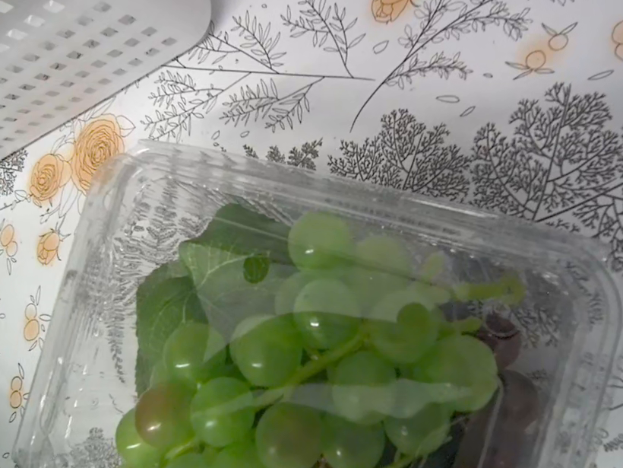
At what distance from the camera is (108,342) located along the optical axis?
0.257 metres

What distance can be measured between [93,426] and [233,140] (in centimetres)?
15.0

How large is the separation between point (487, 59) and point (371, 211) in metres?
0.069

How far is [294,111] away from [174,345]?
12.1 centimetres

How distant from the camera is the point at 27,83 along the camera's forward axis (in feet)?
0.794

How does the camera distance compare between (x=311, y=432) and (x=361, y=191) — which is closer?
(x=311, y=432)

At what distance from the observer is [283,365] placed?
0.137 meters

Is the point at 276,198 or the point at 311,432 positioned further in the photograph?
the point at 276,198

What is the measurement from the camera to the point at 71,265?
28.0 cm

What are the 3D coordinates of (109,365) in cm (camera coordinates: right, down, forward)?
(-10.2, 6.3, 25.4)

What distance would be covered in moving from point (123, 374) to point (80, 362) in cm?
3.1

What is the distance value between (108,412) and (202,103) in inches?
5.94

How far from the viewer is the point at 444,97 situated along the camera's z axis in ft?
0.676

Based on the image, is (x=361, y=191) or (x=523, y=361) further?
(x=361, y=191)

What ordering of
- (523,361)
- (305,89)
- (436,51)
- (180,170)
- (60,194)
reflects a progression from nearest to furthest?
(523,361) → (436,51) → (305,89) → (180,170) → (60,194)

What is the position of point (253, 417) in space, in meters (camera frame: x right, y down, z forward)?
(-0.016, 0.047, 0.138)

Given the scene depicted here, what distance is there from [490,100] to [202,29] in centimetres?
14.0

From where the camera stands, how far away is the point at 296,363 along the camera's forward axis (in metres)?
0.137

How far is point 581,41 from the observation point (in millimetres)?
188

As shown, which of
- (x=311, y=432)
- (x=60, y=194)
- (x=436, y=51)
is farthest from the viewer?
(x=60, y=194)

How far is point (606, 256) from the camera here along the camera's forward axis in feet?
0.555

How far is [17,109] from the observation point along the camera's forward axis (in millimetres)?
261

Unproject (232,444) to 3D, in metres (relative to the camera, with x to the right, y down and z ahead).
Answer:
(-0.022, 0.054, 0.137)
